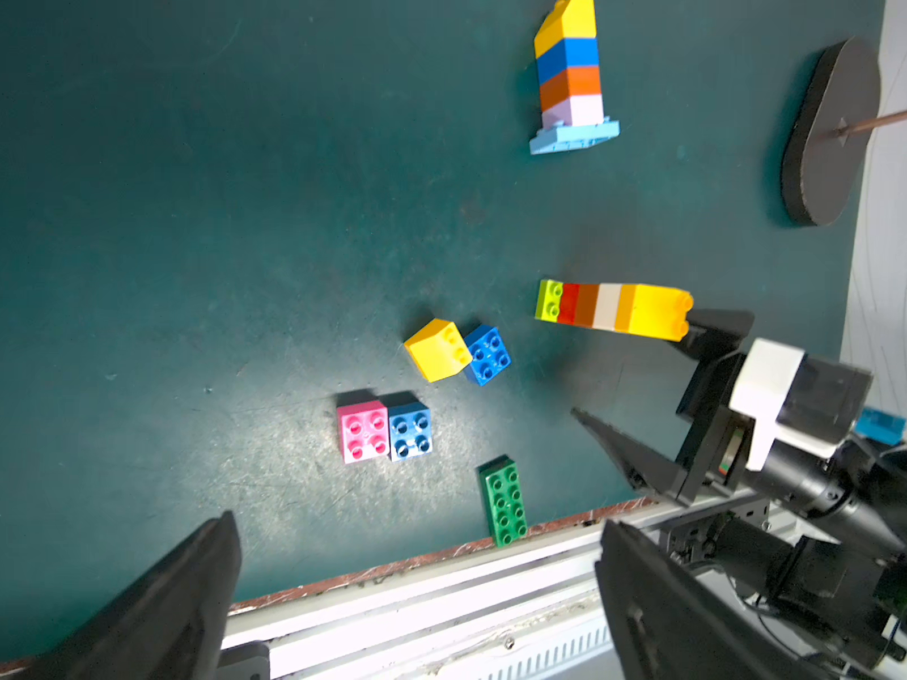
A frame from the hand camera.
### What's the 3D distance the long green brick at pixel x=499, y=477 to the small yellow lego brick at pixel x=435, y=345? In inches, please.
Roughly 5.1 in

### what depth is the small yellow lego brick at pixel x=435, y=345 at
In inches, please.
Roughly 10.3 in

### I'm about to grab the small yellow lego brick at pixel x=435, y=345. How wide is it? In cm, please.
Roughly 3.7 cm

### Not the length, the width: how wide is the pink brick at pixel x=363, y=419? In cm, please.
Roughly 3.2 cm

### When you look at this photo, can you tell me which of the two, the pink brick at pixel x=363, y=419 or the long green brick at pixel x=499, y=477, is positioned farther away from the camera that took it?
The long green brick

